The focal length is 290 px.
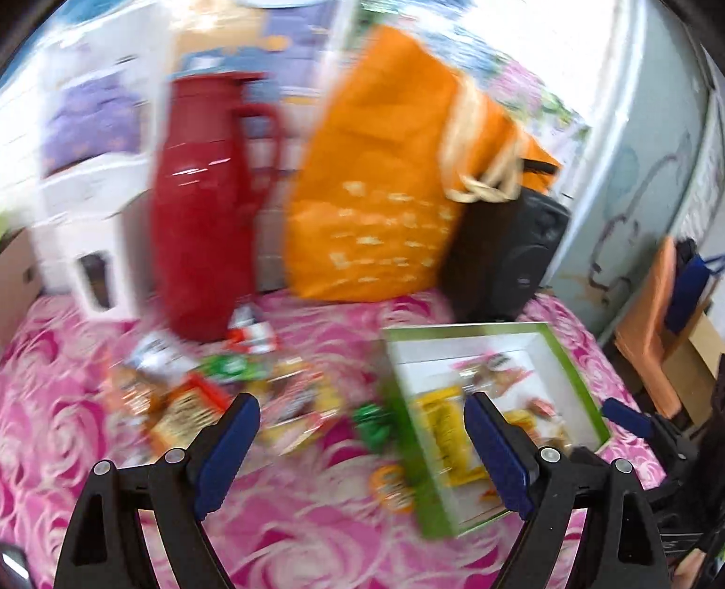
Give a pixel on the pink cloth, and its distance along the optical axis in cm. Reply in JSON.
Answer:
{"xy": [290, 527], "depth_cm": 17.4}

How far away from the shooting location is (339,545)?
6.72 inches

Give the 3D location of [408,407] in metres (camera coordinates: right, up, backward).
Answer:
(0.040, -0.096, -0.233)

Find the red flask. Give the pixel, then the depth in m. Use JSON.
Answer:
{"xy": [200, 206], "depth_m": 0.236}

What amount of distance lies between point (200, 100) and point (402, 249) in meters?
0.297

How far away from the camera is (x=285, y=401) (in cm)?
24.4

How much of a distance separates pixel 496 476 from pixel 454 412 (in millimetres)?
181

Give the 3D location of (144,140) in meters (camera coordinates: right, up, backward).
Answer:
(-0.267, 0.197, -0.245)

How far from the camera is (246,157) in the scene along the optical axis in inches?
9.62

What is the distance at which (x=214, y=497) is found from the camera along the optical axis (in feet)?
0.198

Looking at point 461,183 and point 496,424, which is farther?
point 461,183

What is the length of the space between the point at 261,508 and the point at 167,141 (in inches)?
13.12

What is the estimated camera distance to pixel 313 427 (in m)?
0.229

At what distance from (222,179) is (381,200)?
17.5 centimetres

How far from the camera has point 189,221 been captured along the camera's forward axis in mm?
237

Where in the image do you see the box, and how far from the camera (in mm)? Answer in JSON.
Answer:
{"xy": [558, 379], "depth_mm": 344}

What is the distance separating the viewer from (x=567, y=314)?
0.557 m

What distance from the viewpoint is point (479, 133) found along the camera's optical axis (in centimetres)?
31.4

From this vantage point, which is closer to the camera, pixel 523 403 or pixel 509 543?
pixel 509 543

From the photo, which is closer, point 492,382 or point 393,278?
point 492,382
